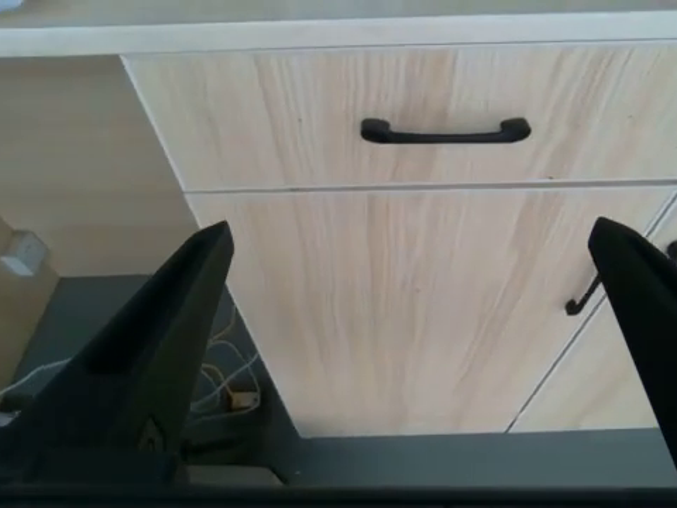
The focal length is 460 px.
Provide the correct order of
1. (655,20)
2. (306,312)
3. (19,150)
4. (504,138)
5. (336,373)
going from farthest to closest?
1. (19,150)
2. (336,373)
3. (306,312)
4. (504,138)
5. (655,20)

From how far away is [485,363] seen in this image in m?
0.835

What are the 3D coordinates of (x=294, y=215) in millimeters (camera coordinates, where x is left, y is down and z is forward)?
(43, -38, 464)

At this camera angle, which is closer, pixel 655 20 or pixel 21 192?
pixel 655 20

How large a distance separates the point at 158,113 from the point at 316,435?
0.960 metres

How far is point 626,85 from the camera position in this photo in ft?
1.094

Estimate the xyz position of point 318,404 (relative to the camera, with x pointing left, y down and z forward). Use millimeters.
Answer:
(42, 325, 1006)

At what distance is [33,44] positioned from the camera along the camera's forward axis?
31.4cm

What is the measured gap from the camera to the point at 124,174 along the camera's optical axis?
1.135 meters

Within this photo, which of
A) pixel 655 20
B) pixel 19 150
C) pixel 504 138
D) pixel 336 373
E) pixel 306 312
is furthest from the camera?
pixel 19 150

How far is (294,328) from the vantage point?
695 mm

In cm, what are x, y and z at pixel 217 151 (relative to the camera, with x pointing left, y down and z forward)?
(9.9, -8.5, 39.2)

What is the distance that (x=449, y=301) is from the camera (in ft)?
2.056

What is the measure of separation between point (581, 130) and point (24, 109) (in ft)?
3.439

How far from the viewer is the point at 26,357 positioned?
1281 millimetres

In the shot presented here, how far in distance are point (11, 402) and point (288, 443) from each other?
706mm

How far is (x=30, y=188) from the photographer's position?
118.4cm

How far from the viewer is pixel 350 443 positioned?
110.7cm

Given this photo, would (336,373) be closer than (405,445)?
Yes

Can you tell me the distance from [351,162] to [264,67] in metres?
0.112

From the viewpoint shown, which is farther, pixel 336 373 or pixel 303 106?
pixel 336 373

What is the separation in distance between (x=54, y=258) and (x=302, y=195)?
4.131 feet

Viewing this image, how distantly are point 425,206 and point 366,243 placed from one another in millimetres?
86
